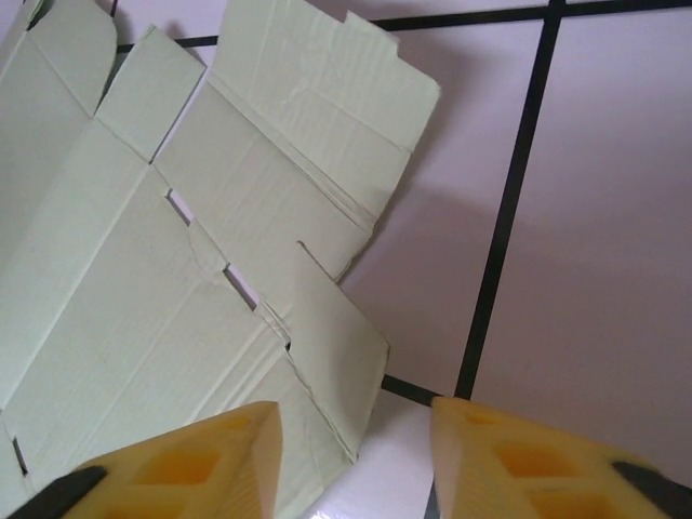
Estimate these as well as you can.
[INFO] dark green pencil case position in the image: no dark green pencil case visible
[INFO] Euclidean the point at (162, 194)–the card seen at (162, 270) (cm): 3
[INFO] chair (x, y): not found
